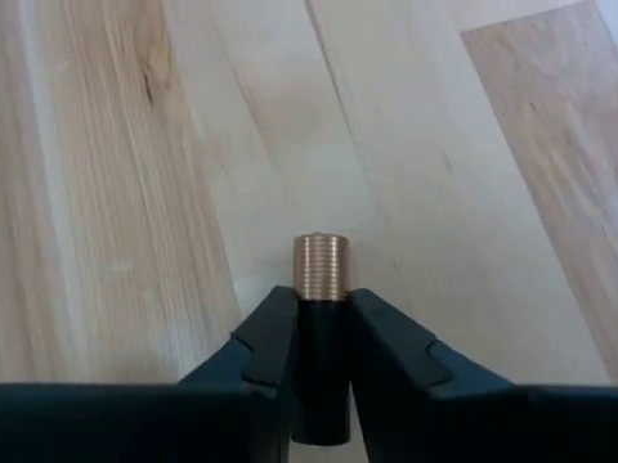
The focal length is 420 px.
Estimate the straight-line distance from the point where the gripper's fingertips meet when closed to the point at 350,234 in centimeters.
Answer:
2.5

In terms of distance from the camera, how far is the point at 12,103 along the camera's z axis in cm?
9.5

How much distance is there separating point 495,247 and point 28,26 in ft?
0.408

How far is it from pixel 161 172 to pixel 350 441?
0.073 m

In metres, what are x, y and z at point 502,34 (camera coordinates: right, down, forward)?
(0.048, -0.050, 0.107)

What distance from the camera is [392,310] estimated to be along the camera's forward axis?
3.53 inches

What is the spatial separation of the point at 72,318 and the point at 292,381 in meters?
0.050

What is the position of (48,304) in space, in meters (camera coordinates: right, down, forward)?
(-0.057, 0.016, 0.087)

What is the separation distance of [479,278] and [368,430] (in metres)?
0.041

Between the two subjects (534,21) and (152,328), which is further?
(534,21)

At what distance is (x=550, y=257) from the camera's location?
9.7cm

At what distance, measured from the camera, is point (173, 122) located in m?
0.097

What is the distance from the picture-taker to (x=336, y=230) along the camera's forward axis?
0.095m

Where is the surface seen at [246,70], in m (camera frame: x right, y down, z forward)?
(-0.015, -0.039, 0.101)

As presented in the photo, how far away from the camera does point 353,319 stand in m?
0.090

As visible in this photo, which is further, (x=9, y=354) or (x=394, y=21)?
(x=394, y=21)

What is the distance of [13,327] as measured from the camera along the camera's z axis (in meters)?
0.086

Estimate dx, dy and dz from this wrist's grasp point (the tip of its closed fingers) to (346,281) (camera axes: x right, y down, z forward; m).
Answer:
(0.005, -0.009, -0.018)

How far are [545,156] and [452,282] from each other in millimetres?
39

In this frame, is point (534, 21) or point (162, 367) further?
point (534, 21)

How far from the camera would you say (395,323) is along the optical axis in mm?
83

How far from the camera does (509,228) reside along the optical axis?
0.321 feet

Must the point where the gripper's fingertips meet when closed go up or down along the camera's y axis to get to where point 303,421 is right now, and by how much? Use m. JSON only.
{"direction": "down", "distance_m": 0.019}

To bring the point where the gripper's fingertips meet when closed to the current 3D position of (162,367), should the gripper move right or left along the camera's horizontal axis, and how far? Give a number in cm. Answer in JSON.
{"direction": "left", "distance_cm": 3.5}
